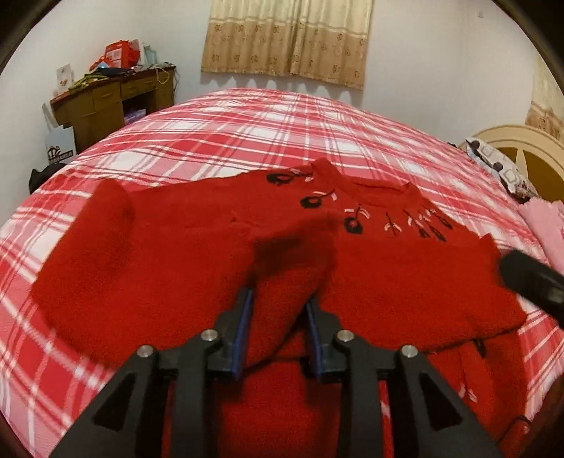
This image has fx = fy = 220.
Operator: What's the camera-distance offset of the spot at 422,226 beyond the red knit sweater at pixel 388,275 in millimeters? Use a full sentence.
Robot: The spot at 422,226 sits deeper in the scene than the red knit sweater at pixel 388,275, by 62 mm.
Operator: What's the depth to the spot at 384,88 in millimeters? Use a full sentence.
Robot: The camera sees the spot at 384,88 at a depth of 1172 mm.
Operator: Where in the image do you see a cluttered wooden desk, and how far from the camera (in millimeters)?
Robot: 113,102, 868 mm
